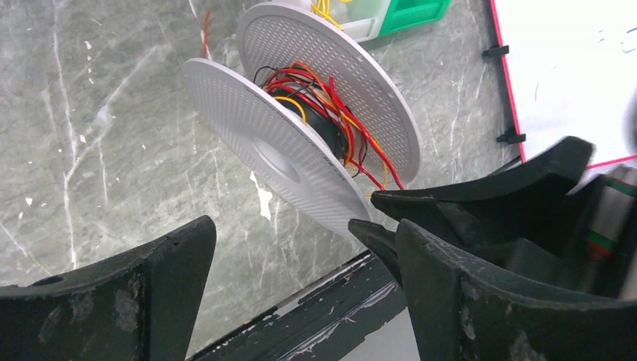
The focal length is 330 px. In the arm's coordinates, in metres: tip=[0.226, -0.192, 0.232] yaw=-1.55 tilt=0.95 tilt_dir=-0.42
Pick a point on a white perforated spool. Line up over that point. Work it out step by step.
White perforated spool: pixel (286, 37)
Spot straight below the gripper: (204, 186)
Error right in the picture ≈ 0.031 m
Error up in the picture ≈ 0.117 m
Picture right, in the arm's axes = (cos(yaw), sin(yaw)) = (cos(-1.55), sin(-1.55)) = (0.021, -1.000)
Picture up, in the arm's axes = (-sin(yaw), cos(yaw)) = (1.000, 0.021)
Move = error right * picture right + error up * picture up = 0.031 * (0.021, -1.000) + 0.117 * (1.000, 0.021) = (0.118, -0.029) m
New position = tip + move = (0.226, -0.192) + (0.118, -0.029) = (0.344, -0.221) m
Distance to move = sqrt(0.118^2 + (-0.029)^2) = 0.122 m
Lined up already (within 0.02 m)? 0.122 >= 0.02, so no
